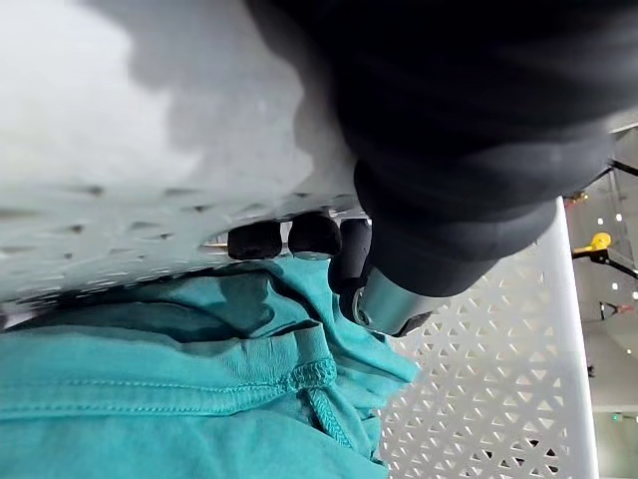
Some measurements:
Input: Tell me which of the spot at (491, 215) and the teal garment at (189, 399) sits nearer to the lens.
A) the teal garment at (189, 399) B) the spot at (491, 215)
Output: B) the spot at (491, 215)
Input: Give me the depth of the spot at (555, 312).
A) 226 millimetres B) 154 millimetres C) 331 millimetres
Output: B) 154 millimetres
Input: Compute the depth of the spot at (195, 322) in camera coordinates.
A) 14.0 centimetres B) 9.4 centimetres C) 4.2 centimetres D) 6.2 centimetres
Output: A) 14.0 centimetres
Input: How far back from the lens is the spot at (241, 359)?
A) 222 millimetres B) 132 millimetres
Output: B) 132 millimetres
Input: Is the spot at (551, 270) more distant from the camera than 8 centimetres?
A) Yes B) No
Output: A) Yes
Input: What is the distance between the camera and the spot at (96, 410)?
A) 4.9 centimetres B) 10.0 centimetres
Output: B) 10.0 centimetres
